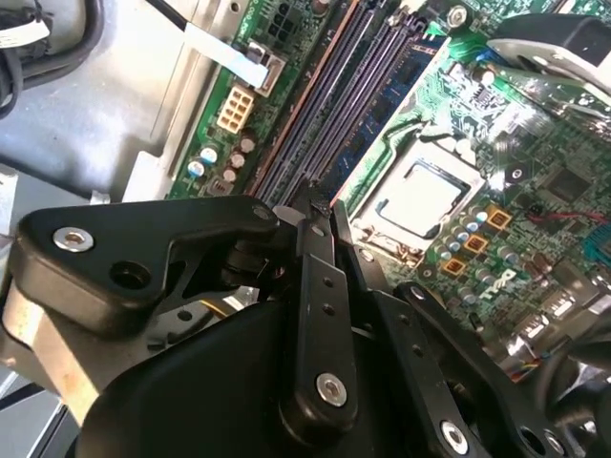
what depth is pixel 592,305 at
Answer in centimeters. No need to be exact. 21 cm.
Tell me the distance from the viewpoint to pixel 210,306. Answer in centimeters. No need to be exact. 24 cm.
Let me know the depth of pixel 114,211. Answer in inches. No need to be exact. 3 in.
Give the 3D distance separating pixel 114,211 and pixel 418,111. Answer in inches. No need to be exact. 6 in.
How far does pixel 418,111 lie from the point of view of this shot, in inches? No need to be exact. 7 in.
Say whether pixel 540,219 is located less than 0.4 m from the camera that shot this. Yes.
